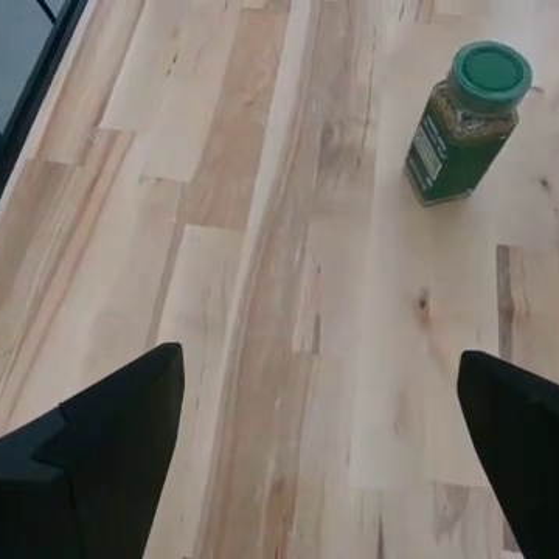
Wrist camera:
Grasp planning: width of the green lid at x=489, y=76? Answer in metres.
About 0.043 m.
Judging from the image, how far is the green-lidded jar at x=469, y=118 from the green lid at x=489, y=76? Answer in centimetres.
About 2.5 cm.
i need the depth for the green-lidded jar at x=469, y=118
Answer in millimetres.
About 296 mm.
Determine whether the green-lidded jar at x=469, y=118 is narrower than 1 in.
No.
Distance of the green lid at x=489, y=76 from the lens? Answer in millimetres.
About 280 mm.
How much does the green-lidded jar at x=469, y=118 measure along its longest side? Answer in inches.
About 4.3 in.
